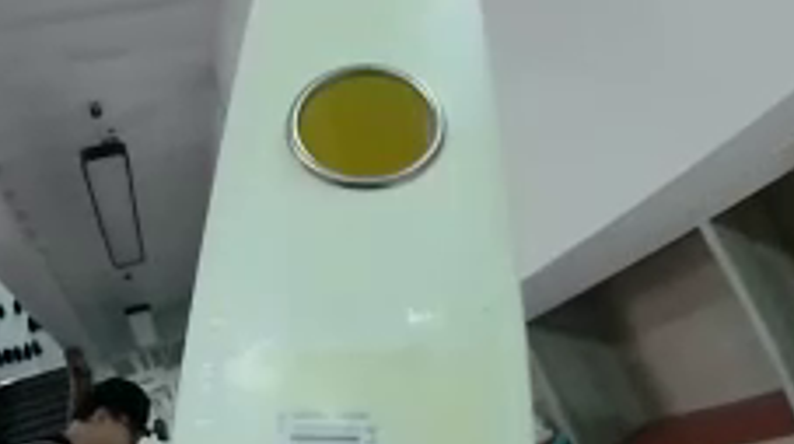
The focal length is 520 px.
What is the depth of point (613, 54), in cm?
58.3
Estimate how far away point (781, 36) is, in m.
0.405
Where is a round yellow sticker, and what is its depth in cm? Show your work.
Location: (365, 124)
Opposite edges: (288, 125), (442, 125)
Size in pixels = 442 - 288 = 154 px
True size ≈ 3.1 cm
Distance = focal length · true size / size in pixels = 520 · 3.1 / 154 = 10.5 cm
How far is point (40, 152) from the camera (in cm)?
235.3
